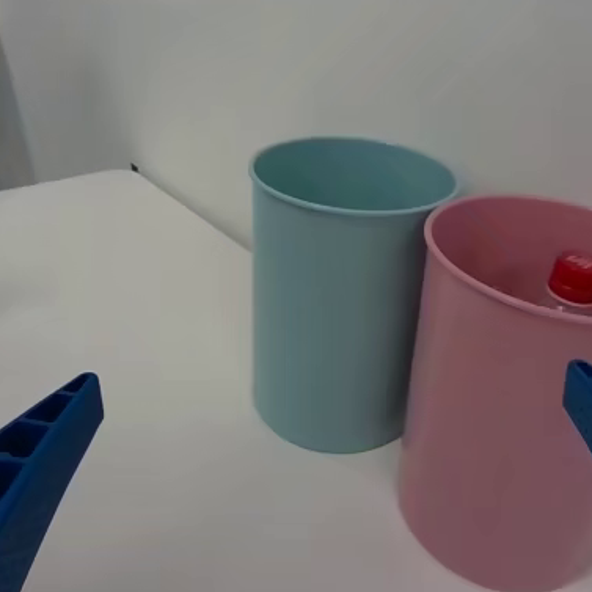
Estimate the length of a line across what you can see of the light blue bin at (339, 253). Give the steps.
True size: about 26.4 cm
Edges: (353, 138), (353, 451)
Size in pixels = 451 - 138 = 313 px
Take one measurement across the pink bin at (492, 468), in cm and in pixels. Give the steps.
True size: about 26.2 cm
Edges: (434, 555), (586, 208)
Size in pixels = sqrt((586 - 434)^2 + (555 - 208)^2) = 379 px
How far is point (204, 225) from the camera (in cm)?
86.0
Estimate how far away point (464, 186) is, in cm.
52.5
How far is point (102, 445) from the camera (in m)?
0.489
